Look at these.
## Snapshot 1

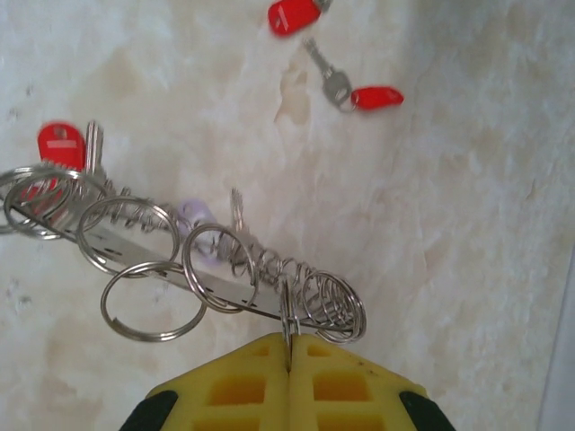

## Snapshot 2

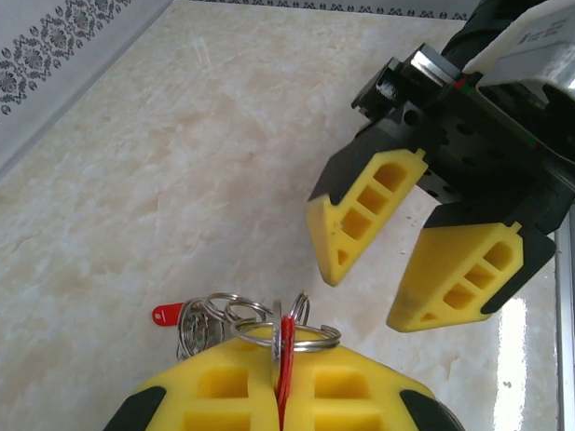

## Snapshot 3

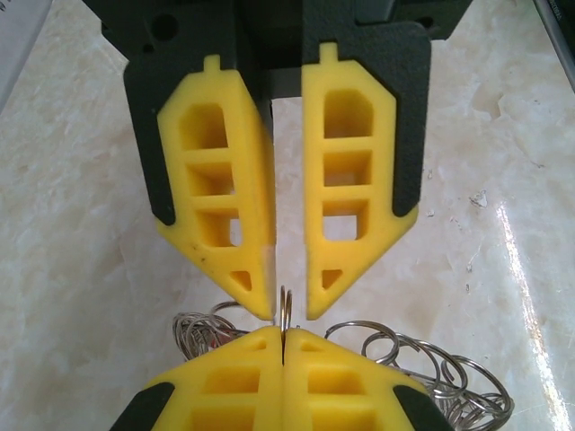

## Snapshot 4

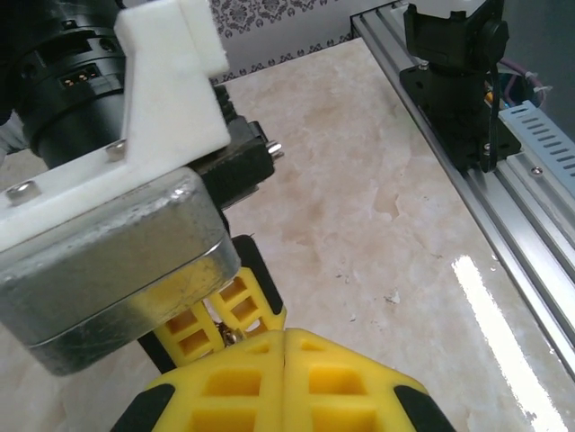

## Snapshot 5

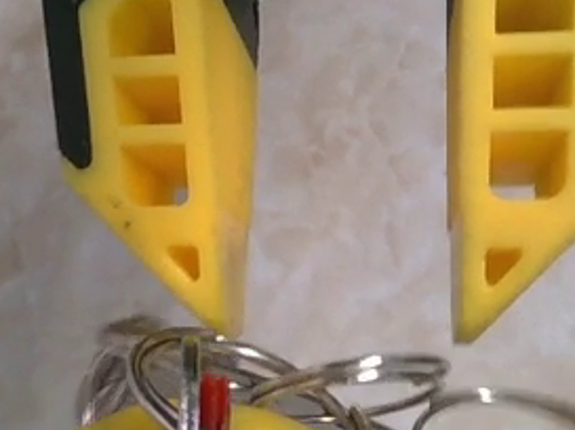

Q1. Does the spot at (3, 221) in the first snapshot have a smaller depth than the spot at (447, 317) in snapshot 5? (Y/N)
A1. Y

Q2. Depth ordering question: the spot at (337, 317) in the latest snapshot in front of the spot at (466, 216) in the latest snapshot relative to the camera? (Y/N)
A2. N

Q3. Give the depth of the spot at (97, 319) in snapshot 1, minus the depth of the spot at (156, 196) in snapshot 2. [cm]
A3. -26.1

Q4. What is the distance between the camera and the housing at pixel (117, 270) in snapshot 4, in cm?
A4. 6.2

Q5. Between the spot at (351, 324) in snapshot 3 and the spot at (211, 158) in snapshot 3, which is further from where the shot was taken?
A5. spot at (351, 324) in snapshot 3

